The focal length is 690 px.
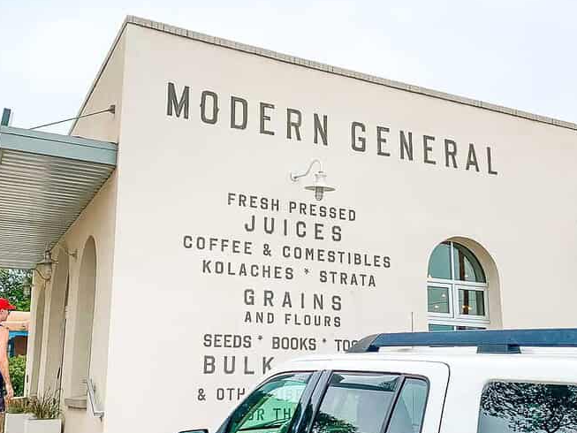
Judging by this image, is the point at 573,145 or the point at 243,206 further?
the point at 573,145

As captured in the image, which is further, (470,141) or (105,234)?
(470,141)

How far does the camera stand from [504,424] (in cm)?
194

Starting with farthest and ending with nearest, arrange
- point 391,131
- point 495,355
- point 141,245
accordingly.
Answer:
point 391,131 > point 141,245 > point 495,355

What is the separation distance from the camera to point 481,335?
8.12 ft

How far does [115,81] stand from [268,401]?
582 cm

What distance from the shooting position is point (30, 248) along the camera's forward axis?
12.7m

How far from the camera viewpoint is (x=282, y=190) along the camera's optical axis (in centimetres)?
845

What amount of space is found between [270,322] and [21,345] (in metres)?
27.9

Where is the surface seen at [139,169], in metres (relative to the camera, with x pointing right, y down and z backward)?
(-1.66, -0.52, -7.68)

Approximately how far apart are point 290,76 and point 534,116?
416 centimetres

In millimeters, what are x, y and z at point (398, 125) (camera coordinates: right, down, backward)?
(1498, -1235, -9459)

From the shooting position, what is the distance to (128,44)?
7.87 meters

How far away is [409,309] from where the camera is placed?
888cm

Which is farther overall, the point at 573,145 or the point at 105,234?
the point at 573,145

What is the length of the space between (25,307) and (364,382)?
4084cm

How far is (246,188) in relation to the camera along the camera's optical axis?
824 cm

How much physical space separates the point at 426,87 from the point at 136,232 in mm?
4793

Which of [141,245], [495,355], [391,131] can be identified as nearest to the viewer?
[495,355]

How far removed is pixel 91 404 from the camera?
24.4 ft

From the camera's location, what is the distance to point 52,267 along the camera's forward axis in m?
12.6

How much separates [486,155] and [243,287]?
4.38 metres

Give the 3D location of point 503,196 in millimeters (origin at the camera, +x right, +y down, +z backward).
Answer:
(3124, -287, -10010)
